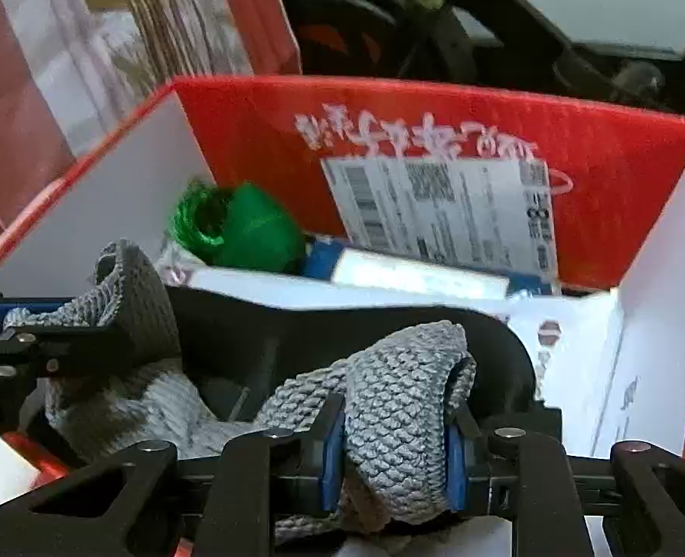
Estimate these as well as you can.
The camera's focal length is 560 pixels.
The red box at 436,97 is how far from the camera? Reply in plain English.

Somewhere near 266 mm.

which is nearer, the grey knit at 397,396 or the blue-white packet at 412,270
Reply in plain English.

The grey knit is closer to the camera.

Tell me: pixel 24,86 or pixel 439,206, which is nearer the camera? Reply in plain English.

The closer one is pixel 439,206.

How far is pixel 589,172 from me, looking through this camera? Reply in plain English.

Roughly 251 mm.

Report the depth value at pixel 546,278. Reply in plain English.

308 mm or so.

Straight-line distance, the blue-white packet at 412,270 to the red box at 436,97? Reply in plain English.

Around 87 mm.

